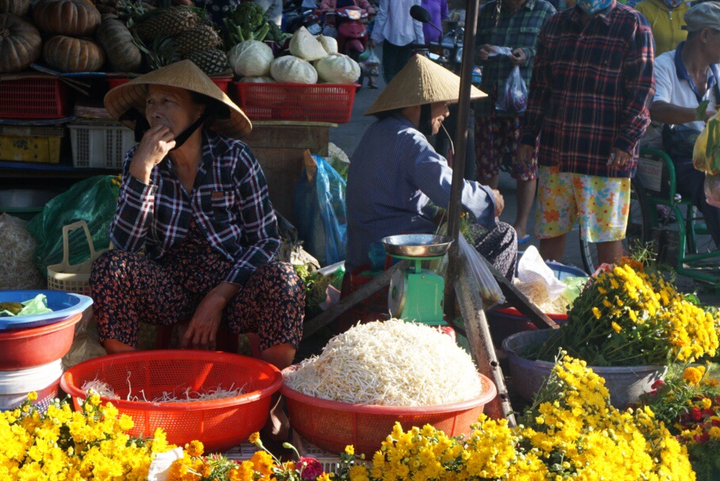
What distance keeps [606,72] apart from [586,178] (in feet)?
1.83

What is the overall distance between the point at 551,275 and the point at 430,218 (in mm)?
873

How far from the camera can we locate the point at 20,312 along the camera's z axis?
11.3 feet

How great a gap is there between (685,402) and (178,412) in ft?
5.76

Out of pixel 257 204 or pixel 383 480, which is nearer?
pixel 383 480

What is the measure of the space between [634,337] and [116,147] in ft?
10.2

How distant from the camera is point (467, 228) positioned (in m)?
4.93

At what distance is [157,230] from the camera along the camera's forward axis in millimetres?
4084

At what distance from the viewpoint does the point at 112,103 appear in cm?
424

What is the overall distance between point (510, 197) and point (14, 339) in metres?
6.62

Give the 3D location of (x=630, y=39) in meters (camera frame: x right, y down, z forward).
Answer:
(1.38, -1.03, 5.48)

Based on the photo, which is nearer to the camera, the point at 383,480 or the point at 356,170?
the point at 383,480

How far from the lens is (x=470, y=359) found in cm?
378

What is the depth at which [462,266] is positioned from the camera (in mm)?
4270

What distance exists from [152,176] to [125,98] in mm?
418

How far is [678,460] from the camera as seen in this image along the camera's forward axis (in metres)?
3.08

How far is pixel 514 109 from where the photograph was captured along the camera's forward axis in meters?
7.64

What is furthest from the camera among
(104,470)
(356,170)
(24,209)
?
(24,209)

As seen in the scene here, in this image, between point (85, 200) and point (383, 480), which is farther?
point (85, 200)

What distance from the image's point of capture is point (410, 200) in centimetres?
459

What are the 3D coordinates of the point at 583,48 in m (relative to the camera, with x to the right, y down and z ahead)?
(1.17, -1.01, 5.59)

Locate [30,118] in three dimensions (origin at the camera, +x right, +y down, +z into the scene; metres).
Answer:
(-1.85, -0.69, 5.61)

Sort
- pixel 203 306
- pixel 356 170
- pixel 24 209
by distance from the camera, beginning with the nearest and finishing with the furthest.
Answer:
pixel 203 306 < pixel 356 170 < pixel 24 209
